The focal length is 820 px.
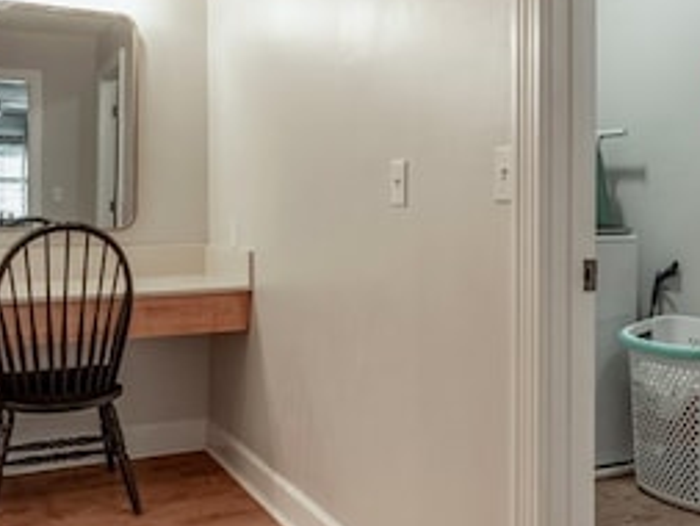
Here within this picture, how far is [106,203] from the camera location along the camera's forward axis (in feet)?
10.9

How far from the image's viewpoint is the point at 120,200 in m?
3.33

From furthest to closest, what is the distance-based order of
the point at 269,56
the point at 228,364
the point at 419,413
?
the point at 228,364 → the point at 269,56 → the point at 419,413

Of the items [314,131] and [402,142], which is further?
[314,131]

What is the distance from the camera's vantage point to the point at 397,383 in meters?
2.03

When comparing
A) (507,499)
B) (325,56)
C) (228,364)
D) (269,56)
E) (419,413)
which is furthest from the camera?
(228,364)

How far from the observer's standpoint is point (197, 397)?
11.4 feet

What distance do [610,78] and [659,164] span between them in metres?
0.47

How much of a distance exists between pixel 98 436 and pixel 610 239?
212 centimetres

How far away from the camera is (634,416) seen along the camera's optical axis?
118 inches

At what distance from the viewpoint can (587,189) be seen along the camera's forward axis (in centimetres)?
152

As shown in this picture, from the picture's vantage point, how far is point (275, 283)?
2805 mm

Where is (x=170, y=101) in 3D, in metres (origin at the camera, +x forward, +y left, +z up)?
(3.42, 0.76, 0.68)

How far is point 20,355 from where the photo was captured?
2.68 m

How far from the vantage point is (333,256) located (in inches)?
93.0

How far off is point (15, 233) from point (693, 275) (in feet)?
8.67

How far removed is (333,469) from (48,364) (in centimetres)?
105

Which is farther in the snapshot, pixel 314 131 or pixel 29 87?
pixel 29 87

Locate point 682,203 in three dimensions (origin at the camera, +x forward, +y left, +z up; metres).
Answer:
(3.25, -1.30, 0.24)

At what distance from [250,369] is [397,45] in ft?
4.85

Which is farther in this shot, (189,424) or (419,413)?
(189,424)

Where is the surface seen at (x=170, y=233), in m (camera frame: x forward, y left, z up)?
(3.45, 0.76, 0.13)

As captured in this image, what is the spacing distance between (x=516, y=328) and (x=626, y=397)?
1912mm
